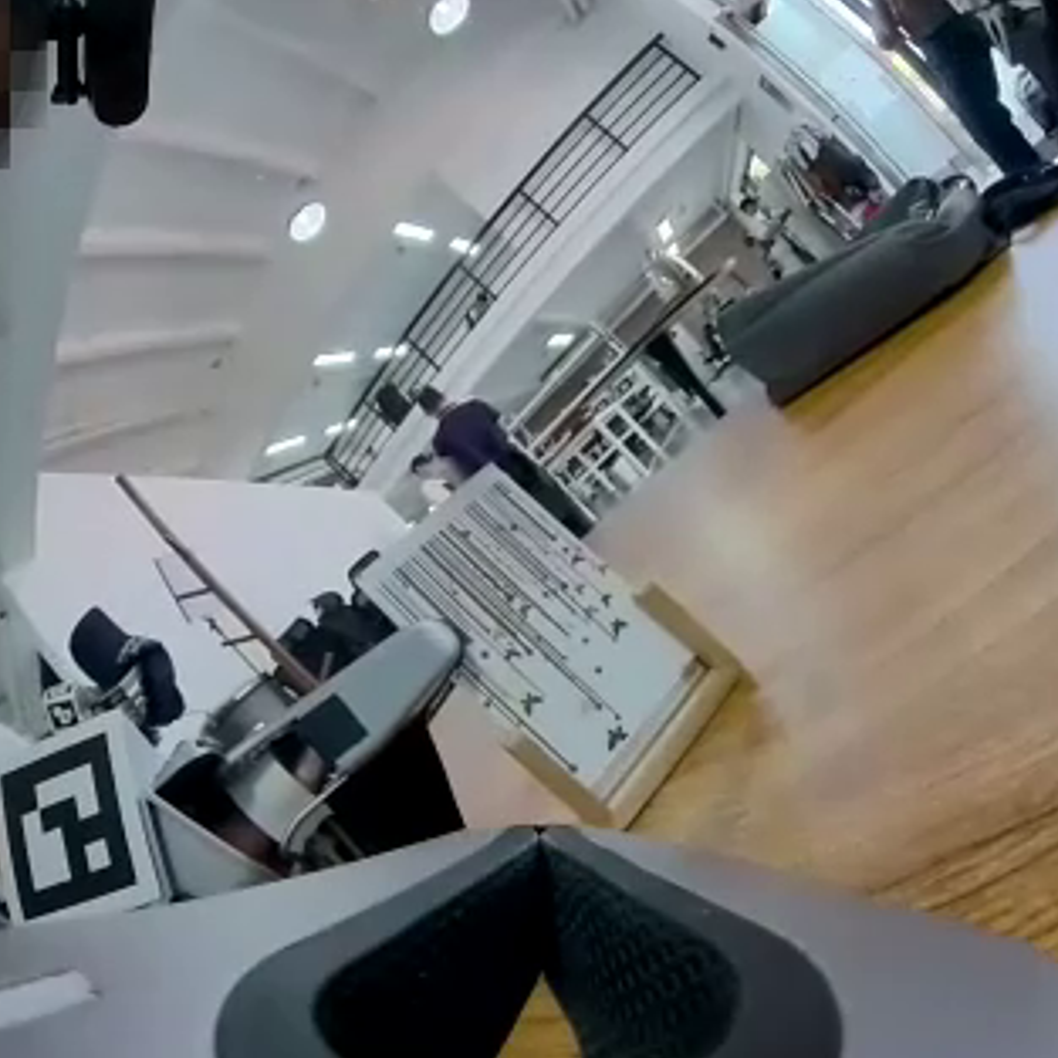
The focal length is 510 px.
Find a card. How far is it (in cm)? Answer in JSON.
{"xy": [549, 616], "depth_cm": 22.7}
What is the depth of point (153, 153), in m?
3.255
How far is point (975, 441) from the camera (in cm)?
20.4
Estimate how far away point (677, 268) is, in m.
1.549
